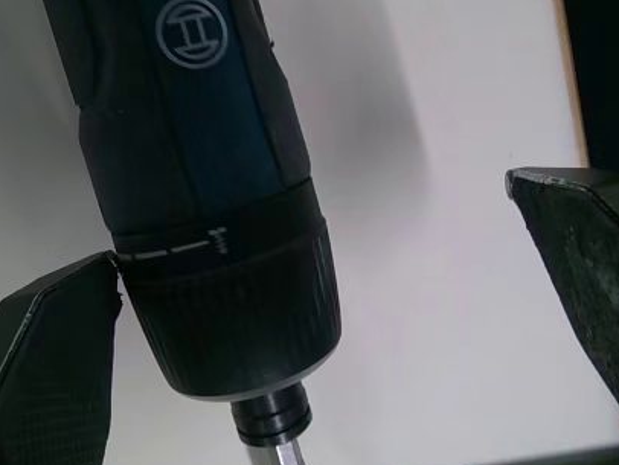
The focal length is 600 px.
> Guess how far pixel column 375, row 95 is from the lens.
Along the camera's viewing axis, pixel column 375, row 95 is 12.5 cm out.
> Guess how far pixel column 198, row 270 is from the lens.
Along the camera's viewing axis, pixel column 198, row 270 is 9.2 cm out.
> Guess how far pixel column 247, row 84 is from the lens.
Along the camera's viewing axis, pixel column 247, row 84 is 8.9 cm out.
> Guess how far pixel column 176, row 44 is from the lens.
Along the camera's viewing axis, pixel column 176, row 44 is 8.4 cm out.
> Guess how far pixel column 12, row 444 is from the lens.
Along the camera's viewing axis, pixel column 12, row 444 is 6.6 cm out.
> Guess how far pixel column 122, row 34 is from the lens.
Along the camera's viewing axis, pixel column 122, row 34 is 8.3 cm out.
